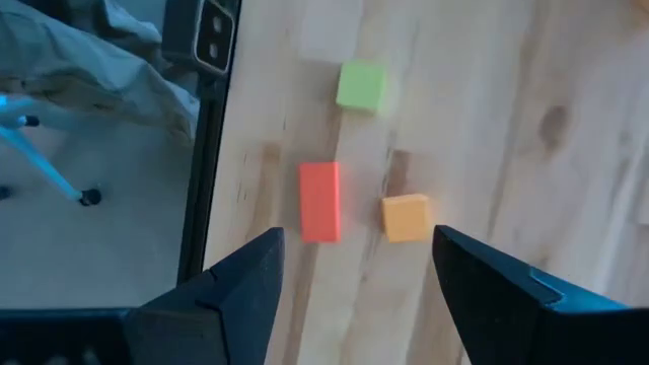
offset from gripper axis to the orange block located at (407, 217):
2 inches to the right and 2 inches down
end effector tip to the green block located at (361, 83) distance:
6 inches
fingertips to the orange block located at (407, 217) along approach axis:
4 inches
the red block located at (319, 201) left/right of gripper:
left
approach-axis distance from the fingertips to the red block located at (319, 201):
5 inches
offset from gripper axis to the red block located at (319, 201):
1 inch to the left and 2 inches down
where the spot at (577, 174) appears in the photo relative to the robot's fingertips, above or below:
above
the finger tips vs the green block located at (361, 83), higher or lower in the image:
lower
